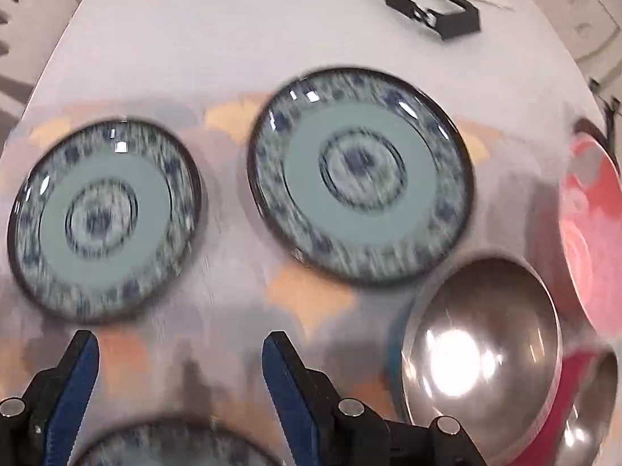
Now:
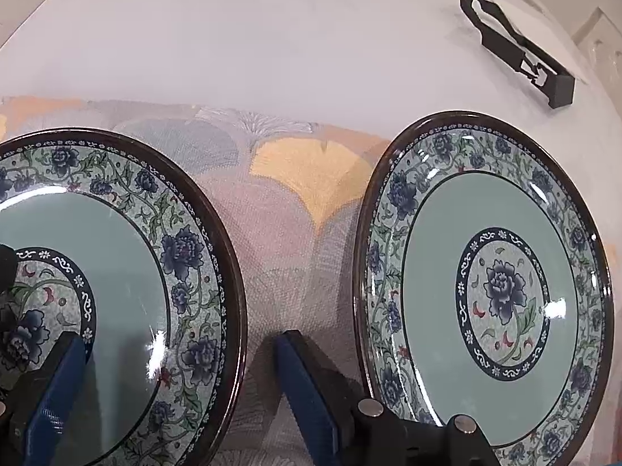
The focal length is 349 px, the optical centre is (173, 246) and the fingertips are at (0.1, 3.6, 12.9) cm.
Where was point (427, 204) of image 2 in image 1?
[300, 123]
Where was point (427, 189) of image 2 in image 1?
[299, 115]
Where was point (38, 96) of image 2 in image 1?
[83, 102]
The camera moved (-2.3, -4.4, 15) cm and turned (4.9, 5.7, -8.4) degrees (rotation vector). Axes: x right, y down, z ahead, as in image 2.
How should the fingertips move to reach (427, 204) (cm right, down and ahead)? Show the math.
Match in image 1: (300, 123)
Lens distortion: too large to triangulate
Depth ≈ 11.9 cm
Right of the camera ≈ 10.8 cm
Down from the camera ≈ -1.8 cm
Offset = (right, down, depth) - fingertips = (10.8, -1.8, 11.9) - (0.1, 3.6, 12.9) = (10.7, -5.4, -1.0) cm
Would the fingertips close on that exact spot? no
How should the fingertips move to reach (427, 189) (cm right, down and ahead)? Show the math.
Match in image 1: (299, 115)
Lens distortion: too large to triangulate
Depth ≈ 12.0 cm
Right of the camera ≈ 11.0 cm
Down from the camera ≈ -2.5 cm
Offset = (right, down, depth) - fingertips = (11.0, -2.5, 12.0) - (0.1, 3.6, 12.9) = (10.9, -6.1, -0.9) cm
Would the fingertips close on that exact spot? no
